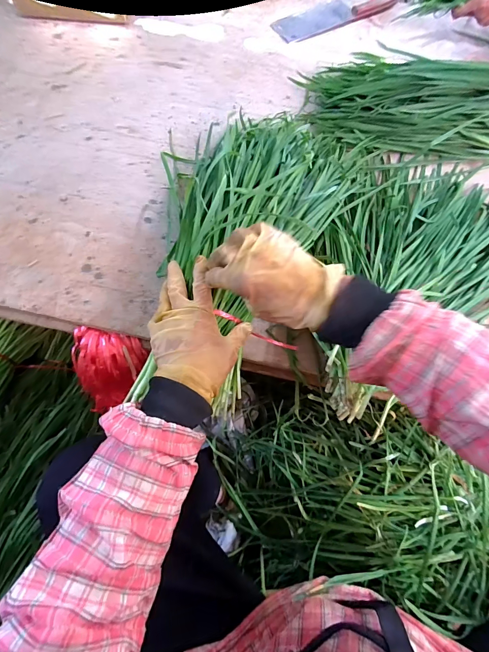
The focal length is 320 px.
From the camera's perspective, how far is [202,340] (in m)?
0.318

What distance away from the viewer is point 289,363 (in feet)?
1.400

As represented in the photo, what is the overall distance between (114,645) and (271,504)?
36.5 cm

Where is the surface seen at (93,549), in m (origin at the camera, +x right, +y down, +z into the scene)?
(-0.110, 0.163, 0.234)

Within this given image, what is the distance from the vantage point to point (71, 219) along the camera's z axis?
49.7cm

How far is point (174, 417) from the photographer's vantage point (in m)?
0.278

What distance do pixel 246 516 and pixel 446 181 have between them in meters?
0.671

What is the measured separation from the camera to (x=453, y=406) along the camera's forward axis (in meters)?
0.239

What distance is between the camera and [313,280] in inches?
11.02

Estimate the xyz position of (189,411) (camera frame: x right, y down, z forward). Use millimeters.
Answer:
(-49, 77, 286)

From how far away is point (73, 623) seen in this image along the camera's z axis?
211 millimetres

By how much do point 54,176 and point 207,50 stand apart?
408 millimetres

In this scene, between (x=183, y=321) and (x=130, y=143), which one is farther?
(x=130, y=143)

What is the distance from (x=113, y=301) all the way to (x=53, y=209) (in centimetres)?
19.6

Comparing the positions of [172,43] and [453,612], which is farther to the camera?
[172,43]

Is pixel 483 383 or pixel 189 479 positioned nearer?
pixel 483 383

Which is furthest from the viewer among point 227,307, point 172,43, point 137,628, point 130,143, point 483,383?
point 172,43

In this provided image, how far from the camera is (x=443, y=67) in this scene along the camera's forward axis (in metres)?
0.506

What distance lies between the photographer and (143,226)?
498mm

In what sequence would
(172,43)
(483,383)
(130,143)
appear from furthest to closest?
(172,43) > (130,143) > (483,383)

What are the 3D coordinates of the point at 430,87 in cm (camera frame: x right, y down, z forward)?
(30.3, -38.8, 51.1)

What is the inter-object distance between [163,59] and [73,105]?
20.4 centimetres
